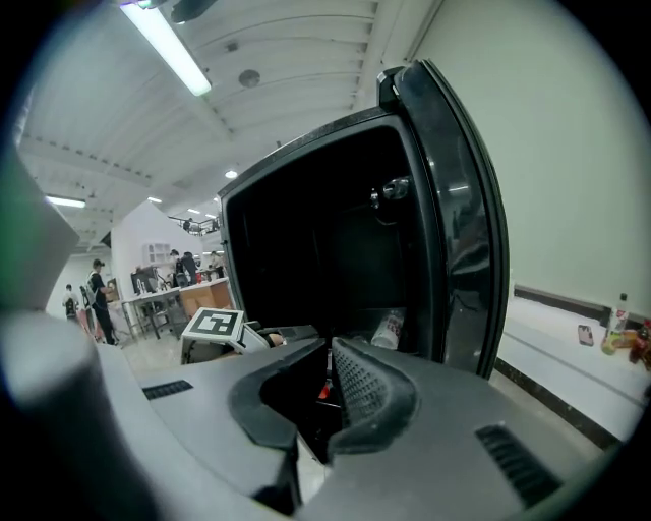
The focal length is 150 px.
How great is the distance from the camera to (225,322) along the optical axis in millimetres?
168

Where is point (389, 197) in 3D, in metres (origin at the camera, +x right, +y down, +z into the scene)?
(0.110, -0.111, 0.261)

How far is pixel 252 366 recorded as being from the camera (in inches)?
2.41

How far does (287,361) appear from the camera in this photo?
72 millimetres

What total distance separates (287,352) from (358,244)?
55.9 cm

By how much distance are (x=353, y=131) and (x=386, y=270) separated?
0.478 m

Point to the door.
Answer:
(458, 203)

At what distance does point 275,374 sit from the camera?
0.061 metres

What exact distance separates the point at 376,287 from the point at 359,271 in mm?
96

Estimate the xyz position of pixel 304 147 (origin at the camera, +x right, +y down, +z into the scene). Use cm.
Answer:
(-4.7, -21.9, 26.4)

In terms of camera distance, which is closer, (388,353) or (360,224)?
(388,353)

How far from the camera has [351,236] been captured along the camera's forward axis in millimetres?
617

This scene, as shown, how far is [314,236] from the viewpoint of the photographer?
67.5 cm

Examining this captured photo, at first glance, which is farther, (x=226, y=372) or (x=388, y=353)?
(x=388, y=353)

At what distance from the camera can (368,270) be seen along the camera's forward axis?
0.606 meters

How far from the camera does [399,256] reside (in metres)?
0.552

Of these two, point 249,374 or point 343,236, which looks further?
point 343,236
